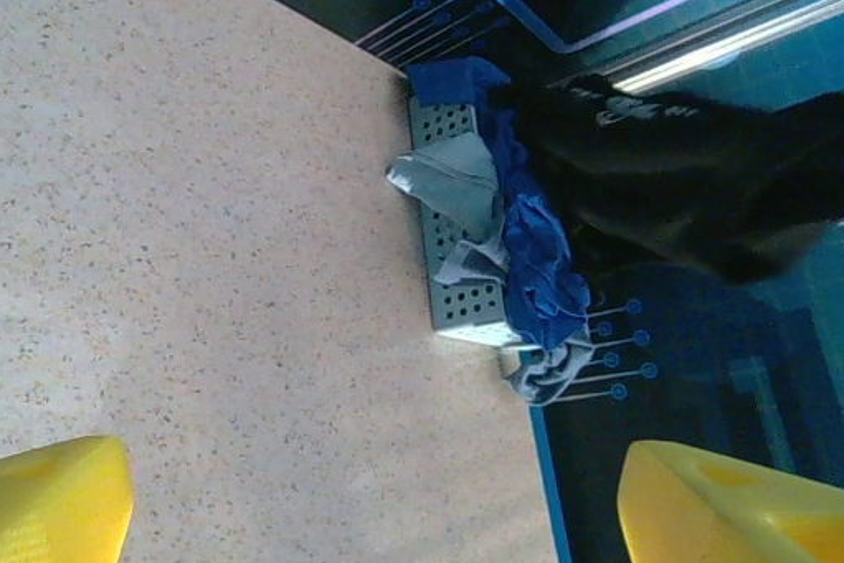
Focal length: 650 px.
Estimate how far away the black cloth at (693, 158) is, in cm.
52.6
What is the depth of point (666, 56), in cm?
73.3
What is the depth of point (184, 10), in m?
0.485
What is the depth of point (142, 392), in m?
0.373
